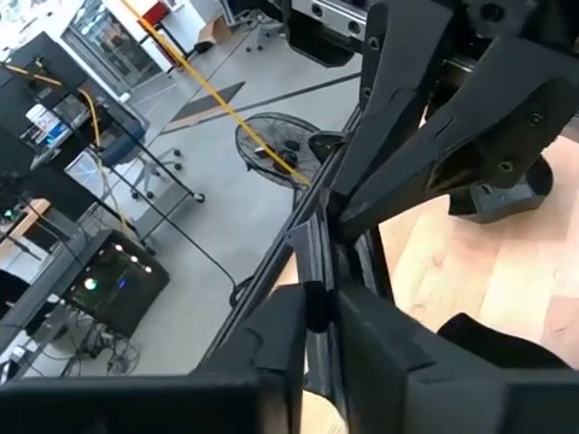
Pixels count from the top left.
The camera depth at the surface at (109, 253) is 2.5 metres.
The image puts the surface at (16, 144) at a depth of 2.6 metres.
The surface at (162, 355) lies at roughly 2.2 metres from the camera.
Looking at the surface at (139, 330) and the surface at (141, 179), what sits nearer the lens is the surface at (139, 330).
